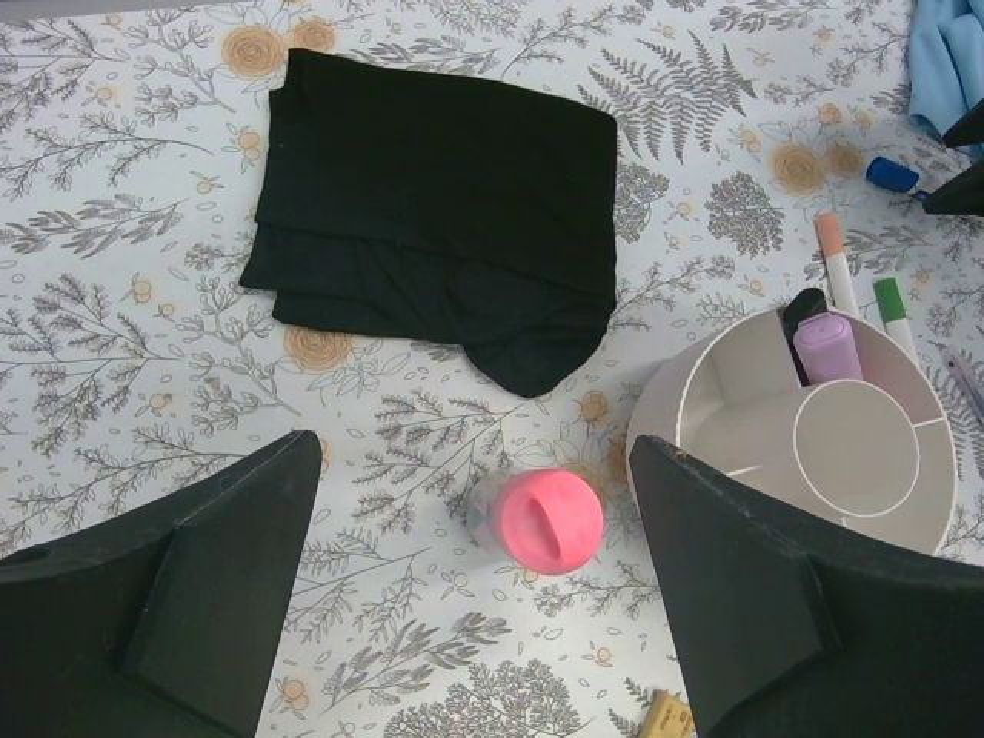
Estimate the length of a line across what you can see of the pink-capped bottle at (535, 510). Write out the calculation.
Real size ≈ 3.8 cm
Edges: (535, 471), (535, 571)
Size in pixels = 571 - 471 = 100 px
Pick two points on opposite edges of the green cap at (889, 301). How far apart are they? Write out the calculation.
Real size ≈ 2.9 cm
Edges: (884, 280), (895, 320)
Size in pixels = √((895 - 884)² + (320 - 280)²) = 41 px
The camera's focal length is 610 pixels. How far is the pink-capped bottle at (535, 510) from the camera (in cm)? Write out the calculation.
Depth = focal length × real size / size in pixels = 610 × 3.8 / 100 = 23.2 cm
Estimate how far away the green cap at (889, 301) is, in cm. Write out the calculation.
Depth = focal length × real size / size in pixels = 610 × 2.9 / 41 = 43.1 cm
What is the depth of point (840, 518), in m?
0.267
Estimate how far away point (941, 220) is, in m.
0.440
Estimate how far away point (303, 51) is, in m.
0.387
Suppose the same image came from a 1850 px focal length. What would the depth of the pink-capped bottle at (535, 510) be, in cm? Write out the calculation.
Depth = focal length × real size / size in pixels = 1850 × 3.8 / 100 = 70.3 cm
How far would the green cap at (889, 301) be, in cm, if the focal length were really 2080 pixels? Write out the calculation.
Depth = focal length × real size / size in pixels = 2080 × 2.9 / 41 = 147.1 cm
